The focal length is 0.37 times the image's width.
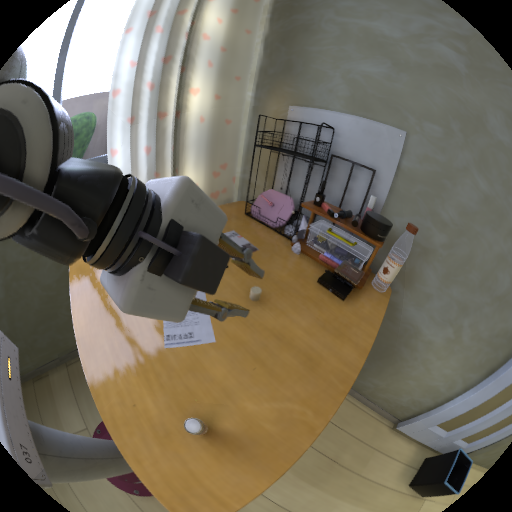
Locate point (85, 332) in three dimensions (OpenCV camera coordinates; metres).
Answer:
(-0.372, 0.167, 0.274)

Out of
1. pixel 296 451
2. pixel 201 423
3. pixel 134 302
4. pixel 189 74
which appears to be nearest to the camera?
pixel 134 302

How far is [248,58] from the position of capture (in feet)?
1.649

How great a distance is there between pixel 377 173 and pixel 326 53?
0.511 metres

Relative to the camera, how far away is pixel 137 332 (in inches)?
12.52

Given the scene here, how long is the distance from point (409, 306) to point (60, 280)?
1500 millimetres

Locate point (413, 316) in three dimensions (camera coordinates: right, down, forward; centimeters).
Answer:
(60.3, 23.2, 52.9)

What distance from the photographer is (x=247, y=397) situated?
0.859 feet

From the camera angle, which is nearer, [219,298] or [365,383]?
[219,298]

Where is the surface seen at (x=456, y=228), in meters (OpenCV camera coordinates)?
(0.614, -0.084, 0.346)

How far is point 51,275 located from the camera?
507 millimetres

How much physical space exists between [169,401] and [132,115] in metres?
0.774

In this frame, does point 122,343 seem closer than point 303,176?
Yes

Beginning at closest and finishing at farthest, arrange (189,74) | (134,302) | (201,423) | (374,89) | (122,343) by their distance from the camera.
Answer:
(134,302) → (201,423) → (122,343) → (374,89) → (189,74)

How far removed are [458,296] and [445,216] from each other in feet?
0.936

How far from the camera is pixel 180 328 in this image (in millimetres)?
351

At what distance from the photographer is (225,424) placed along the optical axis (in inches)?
8.53

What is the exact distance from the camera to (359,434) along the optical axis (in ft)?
2.117

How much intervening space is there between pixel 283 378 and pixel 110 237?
346 millimetres

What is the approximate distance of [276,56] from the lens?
0.500 meters

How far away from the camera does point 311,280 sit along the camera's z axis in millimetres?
534

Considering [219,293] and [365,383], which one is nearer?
[219,293]

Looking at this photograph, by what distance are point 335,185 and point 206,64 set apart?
0.675 meters
